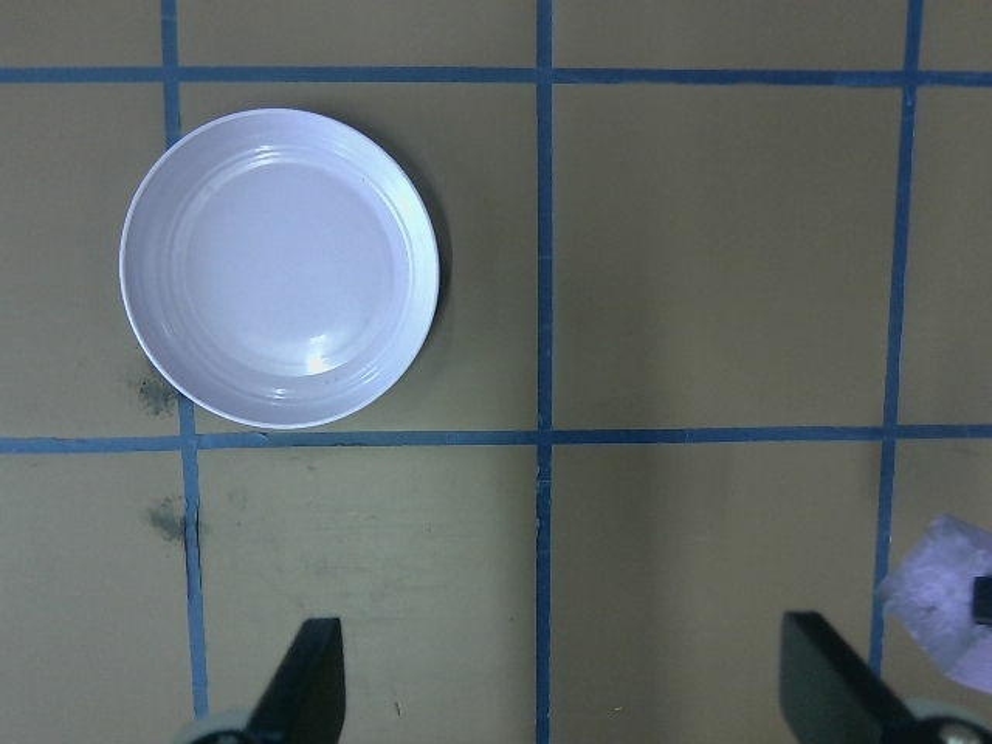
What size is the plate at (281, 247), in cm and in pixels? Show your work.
Physical size ~ 19.9 cm
Edge pixels: (279, 109), (279, 427)
Apparent size = 427 - 109 = 318 px
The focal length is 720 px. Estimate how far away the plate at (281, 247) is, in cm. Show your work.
Distance = focal length * physical size / apparent size = 720 * 19.9 / 318 = 45.1 cm
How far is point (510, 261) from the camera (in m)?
0.478
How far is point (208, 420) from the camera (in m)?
0.482
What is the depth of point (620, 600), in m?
0.503
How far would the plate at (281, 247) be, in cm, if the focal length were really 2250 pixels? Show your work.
Distance = focal length * physical size / apparent size = 2250 * 19.9 / 318 = 140.8 cm
